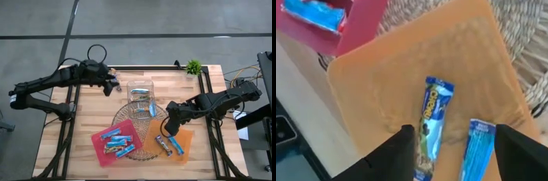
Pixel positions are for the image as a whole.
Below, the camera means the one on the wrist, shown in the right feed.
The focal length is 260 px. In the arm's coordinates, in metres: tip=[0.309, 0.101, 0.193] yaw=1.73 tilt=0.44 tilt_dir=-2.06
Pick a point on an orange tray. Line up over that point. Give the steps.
Orange tray: at (382, 96)
Spot straight below the gripper: (505, 95)
Error right in the picture ≈ -0.156 m
Error up in the picture ≈ -0.007 m
Picture right, in the arm's axes = (cos(yaw), sin(yaw)) = (cos(1.73), sin(1.73)) = (-0.159, 0.987)
Picture up, in the arm's axes = (-sin(yaw), cos(yaw)) = (-0.987, -0.159)
Move = error right × picture right + error up × picture up = -0.156 × (-0.159, 0.987) + (-0.007) × (-0.987, -0.159) = (0.032, -0.153) m
Goal = tip + move = (0.309, 0.101) + (0.032, -0.153) = (0.341, -0.052) m
Distance to move = √(0.032² + (-0.153)²) = 0.156 m
Lined up to begin with (within 0.02 m)? 0.156 ≥ 0.02, so no
